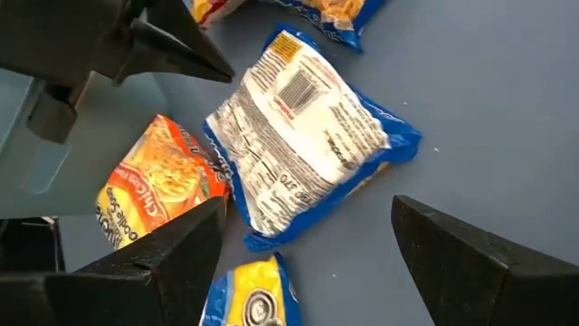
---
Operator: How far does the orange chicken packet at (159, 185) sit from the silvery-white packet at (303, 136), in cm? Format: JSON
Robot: {"estimate_cm": 12.7}
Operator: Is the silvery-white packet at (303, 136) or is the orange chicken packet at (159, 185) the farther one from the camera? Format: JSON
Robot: {"estimate": "orange chicken packet"}
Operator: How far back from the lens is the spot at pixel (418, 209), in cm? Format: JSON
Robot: {"estimate_cm": 9.1}
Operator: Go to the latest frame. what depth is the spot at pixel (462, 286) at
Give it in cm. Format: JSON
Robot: {"estimate_cm": 7.1}
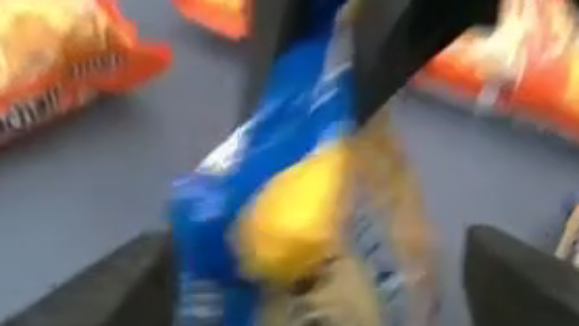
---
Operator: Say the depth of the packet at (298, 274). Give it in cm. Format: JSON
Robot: {"estimate_cm": 11.0}
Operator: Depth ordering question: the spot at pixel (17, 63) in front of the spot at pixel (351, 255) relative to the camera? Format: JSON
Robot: {"estimate": false}
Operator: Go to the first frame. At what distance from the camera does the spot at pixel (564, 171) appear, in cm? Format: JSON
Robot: {"estimate_cm": 12.1}
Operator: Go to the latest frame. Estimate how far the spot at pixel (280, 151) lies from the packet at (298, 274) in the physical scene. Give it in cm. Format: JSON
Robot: {"estimate_cm": 2.3}
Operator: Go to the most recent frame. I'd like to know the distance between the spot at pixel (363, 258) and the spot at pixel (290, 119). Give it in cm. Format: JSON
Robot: {"estimate_cm": 2.9}
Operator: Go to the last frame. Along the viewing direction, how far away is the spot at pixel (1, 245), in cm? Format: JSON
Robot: {"estimate_cm": 23.3}
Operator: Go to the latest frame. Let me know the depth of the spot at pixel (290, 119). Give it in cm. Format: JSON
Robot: {"estimate_cm": 12.9}
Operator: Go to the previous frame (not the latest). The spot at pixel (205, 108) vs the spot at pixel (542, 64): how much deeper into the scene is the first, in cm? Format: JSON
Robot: {"estimate_cm": 14.6}
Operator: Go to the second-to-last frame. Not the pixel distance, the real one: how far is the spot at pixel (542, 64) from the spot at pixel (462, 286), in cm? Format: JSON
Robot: {"estimate_cm": 12.4}
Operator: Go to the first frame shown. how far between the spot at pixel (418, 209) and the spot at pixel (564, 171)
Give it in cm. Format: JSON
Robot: {"estimate_cm": 8.1}
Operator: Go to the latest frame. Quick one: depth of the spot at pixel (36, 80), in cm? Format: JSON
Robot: {"estimate_cm": 26.4}
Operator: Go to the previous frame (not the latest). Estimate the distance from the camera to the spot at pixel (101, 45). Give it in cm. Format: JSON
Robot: {"estimate_cm": 12.0}
